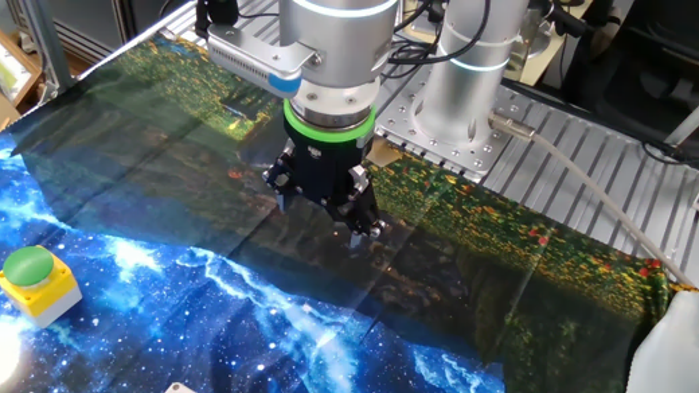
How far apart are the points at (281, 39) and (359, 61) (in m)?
0.075
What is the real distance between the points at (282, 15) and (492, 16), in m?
0.539
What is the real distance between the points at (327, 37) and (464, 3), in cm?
54.4
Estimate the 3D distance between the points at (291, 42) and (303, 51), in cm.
1.4
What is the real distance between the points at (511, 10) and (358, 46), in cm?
53.6
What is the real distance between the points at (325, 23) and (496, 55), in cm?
59.8
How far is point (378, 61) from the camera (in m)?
0.527
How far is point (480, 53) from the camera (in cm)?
99.5
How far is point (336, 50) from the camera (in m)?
0.496
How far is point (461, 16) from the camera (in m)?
0.967
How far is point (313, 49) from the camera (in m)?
0.499
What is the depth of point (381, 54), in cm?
52.4
